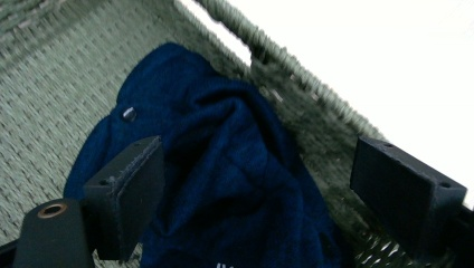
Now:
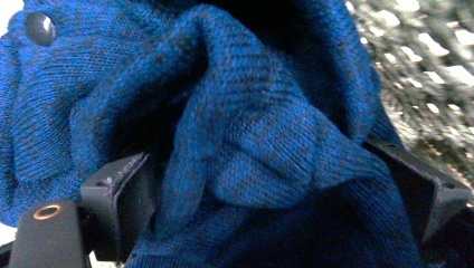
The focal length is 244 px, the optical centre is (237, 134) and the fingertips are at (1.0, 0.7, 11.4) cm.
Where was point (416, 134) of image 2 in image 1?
[327, 185]
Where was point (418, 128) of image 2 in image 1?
[326, 181]
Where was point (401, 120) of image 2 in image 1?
[318, 176]
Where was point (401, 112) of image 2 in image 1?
[317, 172]
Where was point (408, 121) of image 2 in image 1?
[321, 177]
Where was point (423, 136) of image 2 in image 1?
[331, 187]
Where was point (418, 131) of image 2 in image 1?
[328, 183]
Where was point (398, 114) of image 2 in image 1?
[316, 173]
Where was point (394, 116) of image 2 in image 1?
[315, 175]
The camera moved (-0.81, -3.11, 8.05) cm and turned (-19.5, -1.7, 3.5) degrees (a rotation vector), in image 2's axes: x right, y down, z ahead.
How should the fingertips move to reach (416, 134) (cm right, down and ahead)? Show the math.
Same point in image 1: (327, 185)
Lens distortion: small
Without the rotation = (327, 185) rotated by (19.5, 1.7, -3.5) degrees = (335, 95)
Disparity in x = 335 - 416 = -81 px
Pixels from centre = 335 - 237 = 98 px
Depth = (focal length · move right - pixels from centre · move ahead) / disparity = (244 · (-0.81) - 98 · 8.05) / (-81) = (-197.64 - 788.9) / (-81) = -986.54 / (-81) = 12.2 cm
Right of the camera ≈ 9.1 cm
Down from the camera ≈ 0.0 cm
Offset = (right, down, depth) - fingertips = (9.1, 0.0, 12.2) - (1.0, 0.7, 11.4) = (8.1, -0.7, 0.8) cm
Between the fingers? no
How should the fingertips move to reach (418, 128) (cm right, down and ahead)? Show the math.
Same point in image 1: (326, 181)
Lens distortion: small
Without the rotation = (326, 181) rotated by (19.5, 1.7, -3.5) degrees = (334, 91)
Disparity in x = 334 - 418 = -84 px
Pixels from centre = 334 - 237 = 97 px
Depth = (focal length · move right - pixels from centre · move ahead) / disparity = (244 · (-0.81) - 97 · 8.05) / (-84) = (-197.64 - 780.85) / (-84) = -978.49 / (-84) = 11.6 cm
Right of the camera = (x - centre x) · depth / focal length = (418 - 237) · 11.6 / 244 = 8.6 cm
Down from the camera = (y - centre y) · depth / focal length = (128 - 134) · 11.6 / 244 = -0.3 cm
Offset = (right, down, depth) - fingertips = (8.6, -0.3, 11.6) - (1.0, 0.7, 11.4) = (7.6, -1.0, 0.2) cm
Between the fingers? no
